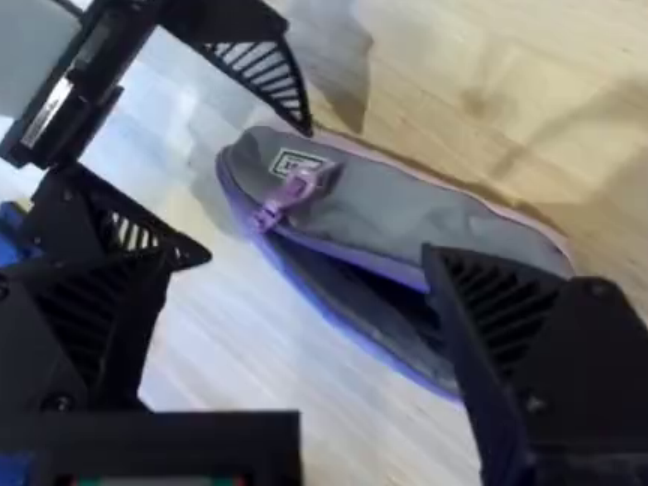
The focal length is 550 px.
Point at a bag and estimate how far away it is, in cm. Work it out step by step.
Position in the image: (341, 210)
Edges: (327, 319), (419, 176)
Apparent size = sqrt((419 - 327)**2 + (319 - 176)**2) = 170 px
Physical size ~ 10.0 cm
Distance = focal length * physical size / apparent size = 550 * 10.0 / 170 = 32.4 cm
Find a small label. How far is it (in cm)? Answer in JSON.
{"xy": [291, 158], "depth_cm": 33.3}
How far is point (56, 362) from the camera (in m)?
0.12
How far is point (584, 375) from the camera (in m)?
0.12
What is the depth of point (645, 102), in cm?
28.8
